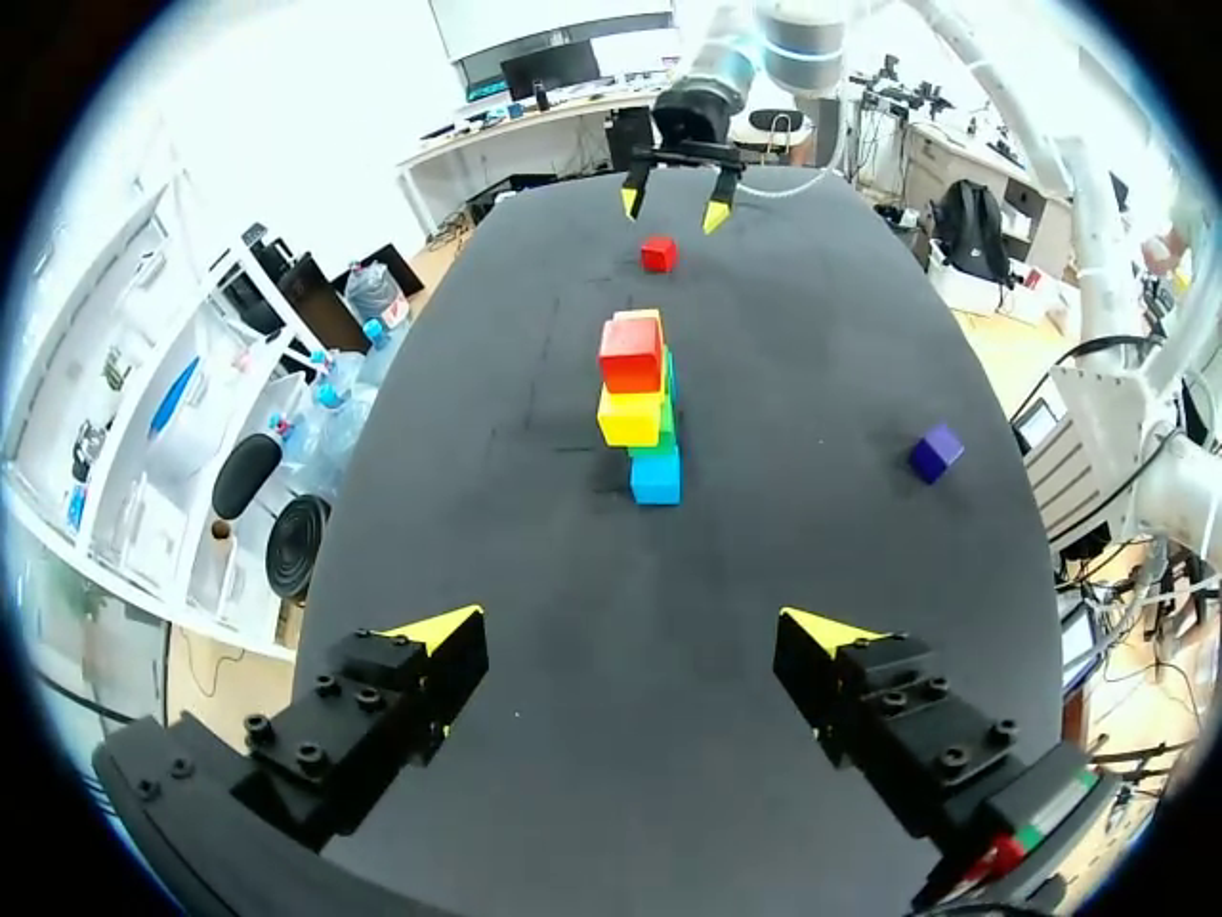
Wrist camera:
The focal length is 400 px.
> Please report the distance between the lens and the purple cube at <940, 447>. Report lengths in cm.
Depth: 23.2 centimeters.
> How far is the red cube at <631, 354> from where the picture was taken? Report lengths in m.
Looks like 0.199 meters.
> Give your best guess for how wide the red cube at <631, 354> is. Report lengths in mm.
It measures about 31 millimeters.
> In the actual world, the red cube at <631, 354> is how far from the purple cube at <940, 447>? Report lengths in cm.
roughly 23.5 centimeters
